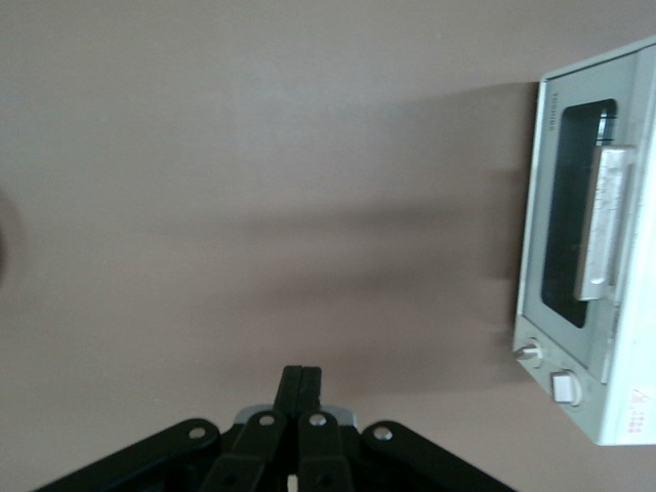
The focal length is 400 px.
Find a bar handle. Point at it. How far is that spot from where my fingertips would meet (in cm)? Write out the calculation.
Where the fingertips would meet: at (307, 382), depth ≈ 15.5 cm
Bar handle: at (602, 221), depth ≈ 33.3 cm
Forward = object depth - fingertip depth = 33.3 - 15.5 = 17.8 cm
Right of the fingertips ≈ 23.9 cm
Down from the fingertips ≈ -7.4 cm
Total distance = √(forward² + right² + down²) = √(17.8² + 23.9² + (-7.4)²) = 30.7 cm
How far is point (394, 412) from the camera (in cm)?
59.0
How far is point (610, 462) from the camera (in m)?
0.626
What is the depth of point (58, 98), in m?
0.474
